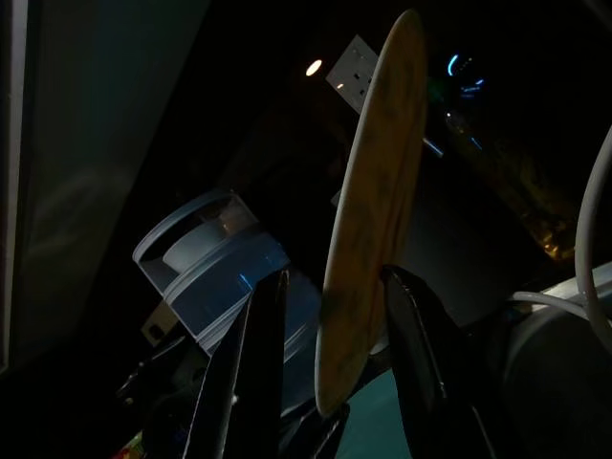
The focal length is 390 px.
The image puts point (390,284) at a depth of 10.2 centimetres.
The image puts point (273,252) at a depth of 72.8 centimetres.
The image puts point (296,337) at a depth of 64.8 centimetres.
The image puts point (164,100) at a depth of 81.2 centimetres.
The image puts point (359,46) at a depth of 57.6 centimetres.
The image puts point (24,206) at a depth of 74.0 centimetres.
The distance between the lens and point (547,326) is 43.4 centimetres.
